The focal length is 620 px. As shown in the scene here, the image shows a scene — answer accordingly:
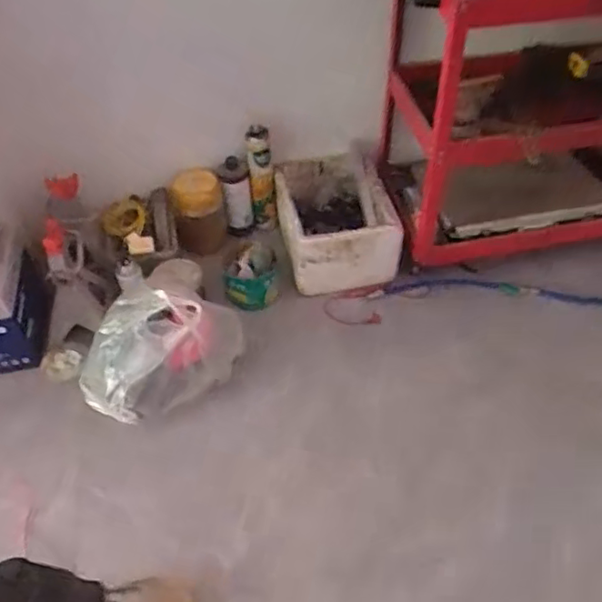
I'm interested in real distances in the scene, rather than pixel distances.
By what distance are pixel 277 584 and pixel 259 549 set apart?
0.219 feet

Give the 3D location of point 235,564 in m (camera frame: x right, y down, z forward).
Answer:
(-0.116, 0.471, 1.112)

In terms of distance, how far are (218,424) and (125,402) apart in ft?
0.64

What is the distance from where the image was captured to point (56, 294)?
4.340 feet

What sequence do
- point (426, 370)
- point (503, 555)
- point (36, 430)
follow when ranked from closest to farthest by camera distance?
point (503, 555)
point (36, 430)
point (426, 370)

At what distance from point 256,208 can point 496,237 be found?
599mm

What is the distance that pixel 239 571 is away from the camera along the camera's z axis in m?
1.10

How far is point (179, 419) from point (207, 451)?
0.300 ft

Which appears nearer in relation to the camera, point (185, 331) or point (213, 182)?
point (185, 331)

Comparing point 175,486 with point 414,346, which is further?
point 414,346

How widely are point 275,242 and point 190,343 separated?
1.260 ft

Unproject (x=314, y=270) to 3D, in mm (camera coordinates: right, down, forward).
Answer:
(31, -72, 1461)

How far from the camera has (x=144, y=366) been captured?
3.973ft

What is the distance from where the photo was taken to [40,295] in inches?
52.10

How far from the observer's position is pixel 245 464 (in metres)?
1.25

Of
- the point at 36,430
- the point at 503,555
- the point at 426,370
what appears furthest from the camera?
the point at 426,370

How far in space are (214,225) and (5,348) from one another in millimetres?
579

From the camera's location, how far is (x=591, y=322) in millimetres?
1484

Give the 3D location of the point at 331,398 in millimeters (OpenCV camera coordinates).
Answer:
(66, 213, 1351)

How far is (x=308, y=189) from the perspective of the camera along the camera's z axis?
5.262 ft

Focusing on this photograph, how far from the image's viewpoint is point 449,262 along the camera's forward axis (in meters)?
1.53

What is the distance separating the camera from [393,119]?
1599 millimetres

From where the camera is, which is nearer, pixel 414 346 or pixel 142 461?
pixel 142 461
